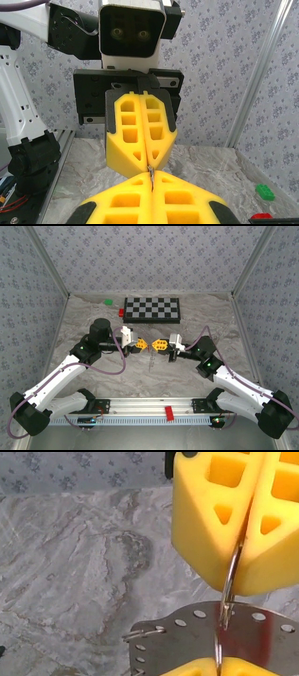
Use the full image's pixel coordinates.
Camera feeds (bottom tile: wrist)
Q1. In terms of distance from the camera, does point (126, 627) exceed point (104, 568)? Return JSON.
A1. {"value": false}

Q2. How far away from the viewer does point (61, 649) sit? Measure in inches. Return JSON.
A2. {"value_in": 19.4}

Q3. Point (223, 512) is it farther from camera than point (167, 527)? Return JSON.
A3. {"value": false}

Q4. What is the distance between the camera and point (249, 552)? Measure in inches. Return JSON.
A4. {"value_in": 3.5}

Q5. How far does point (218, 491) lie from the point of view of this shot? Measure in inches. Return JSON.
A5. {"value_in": 3.9}

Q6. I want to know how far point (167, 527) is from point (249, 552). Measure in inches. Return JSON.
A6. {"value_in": 21.1}

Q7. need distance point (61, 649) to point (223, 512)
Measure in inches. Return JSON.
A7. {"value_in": 17.0}

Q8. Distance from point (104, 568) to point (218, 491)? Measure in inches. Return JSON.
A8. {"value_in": 19.4}

